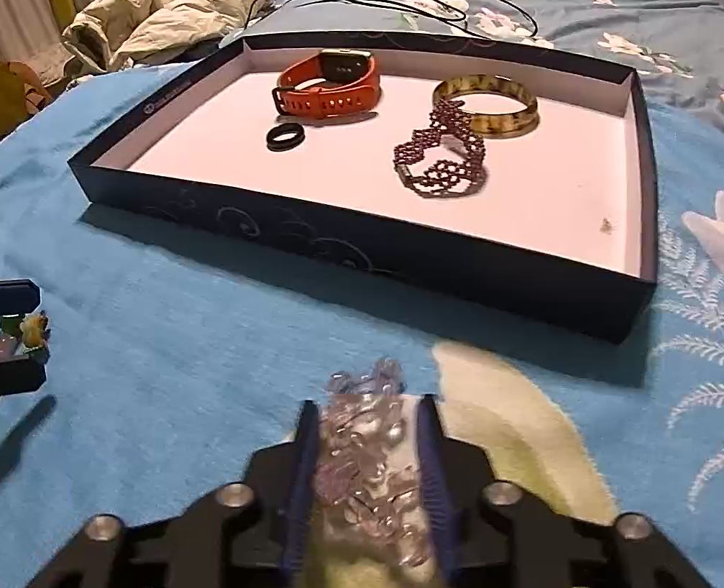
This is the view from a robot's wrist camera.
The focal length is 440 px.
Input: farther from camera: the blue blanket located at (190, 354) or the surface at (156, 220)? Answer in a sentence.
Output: That's the surface at (156, 220).
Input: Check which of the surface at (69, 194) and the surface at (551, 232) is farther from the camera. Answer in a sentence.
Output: My answer is the surface at (69, 194).
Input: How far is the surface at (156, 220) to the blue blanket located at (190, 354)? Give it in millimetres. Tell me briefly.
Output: approx 95 millimeters
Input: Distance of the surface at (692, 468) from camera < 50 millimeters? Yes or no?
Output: no
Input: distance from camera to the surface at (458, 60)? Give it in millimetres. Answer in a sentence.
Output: It's about 256 millimeters away.
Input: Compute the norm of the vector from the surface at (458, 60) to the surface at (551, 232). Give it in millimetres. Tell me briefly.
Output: approx 156 millimeters
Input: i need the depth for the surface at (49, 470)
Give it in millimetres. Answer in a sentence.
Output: The surface at (49, 470) sits about 127 millimeters away.
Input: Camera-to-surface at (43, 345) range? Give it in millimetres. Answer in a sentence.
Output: The camera is 163 millimeters from the surface at (43, 345).
